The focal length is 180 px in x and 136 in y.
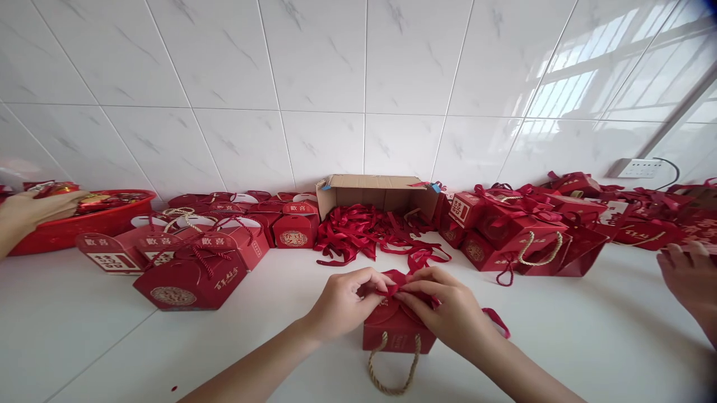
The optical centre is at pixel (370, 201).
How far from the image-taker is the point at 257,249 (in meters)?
0.415

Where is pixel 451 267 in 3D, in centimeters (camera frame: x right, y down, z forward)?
(19.3, 20.8, 42.1)

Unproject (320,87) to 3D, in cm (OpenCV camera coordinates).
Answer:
(-14.1, -42.9, 50.1)

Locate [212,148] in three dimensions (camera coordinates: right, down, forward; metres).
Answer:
(-0.534, -0.239, 0.598)

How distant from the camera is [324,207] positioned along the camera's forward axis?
1.936 feet

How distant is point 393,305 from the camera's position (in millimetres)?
235

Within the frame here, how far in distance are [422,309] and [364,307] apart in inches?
2.70

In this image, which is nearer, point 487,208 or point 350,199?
point 487,208

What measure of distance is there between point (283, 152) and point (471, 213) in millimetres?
624

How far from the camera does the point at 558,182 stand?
68.9 centimetres

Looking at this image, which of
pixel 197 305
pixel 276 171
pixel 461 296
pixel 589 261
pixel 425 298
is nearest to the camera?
pixel 461 296

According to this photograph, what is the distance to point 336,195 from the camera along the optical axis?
27.10 inches

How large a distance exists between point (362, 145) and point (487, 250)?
0.529 m

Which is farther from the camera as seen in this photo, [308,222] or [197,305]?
[308,222]

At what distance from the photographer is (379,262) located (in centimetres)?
43.3

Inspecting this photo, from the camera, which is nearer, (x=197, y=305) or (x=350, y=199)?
(x=197, y=305)

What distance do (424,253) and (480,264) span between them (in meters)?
0.126

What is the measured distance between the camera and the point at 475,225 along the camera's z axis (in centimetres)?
43.0

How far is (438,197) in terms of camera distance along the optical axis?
1.813ft

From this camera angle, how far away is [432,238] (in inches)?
21.39

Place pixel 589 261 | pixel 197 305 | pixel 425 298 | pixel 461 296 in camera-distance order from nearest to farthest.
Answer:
pixel 461 296
pixel 425 298
pixel 197 305
pixel 589 261

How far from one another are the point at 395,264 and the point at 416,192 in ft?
1.180

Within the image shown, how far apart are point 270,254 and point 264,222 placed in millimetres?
111
